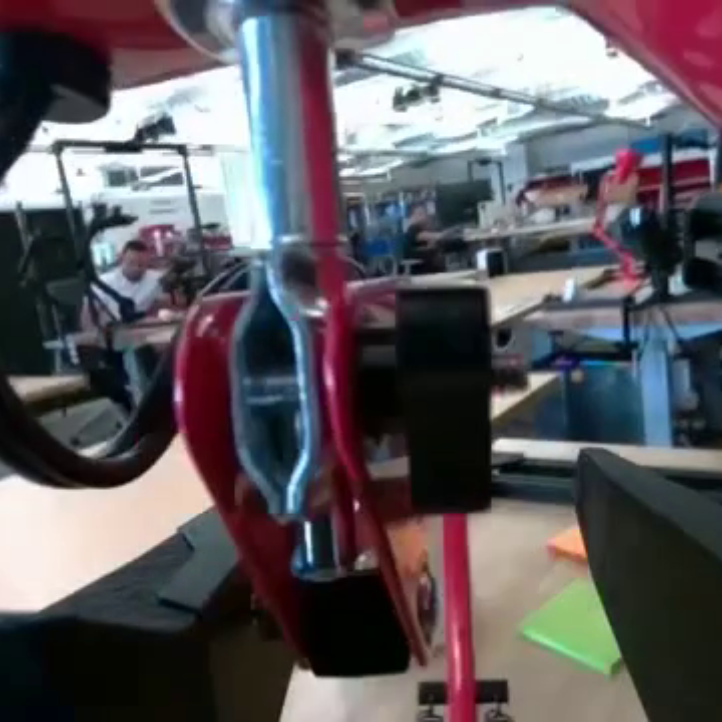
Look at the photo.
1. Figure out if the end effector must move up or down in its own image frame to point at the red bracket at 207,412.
up
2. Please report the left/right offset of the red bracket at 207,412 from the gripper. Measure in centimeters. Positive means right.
-3.1
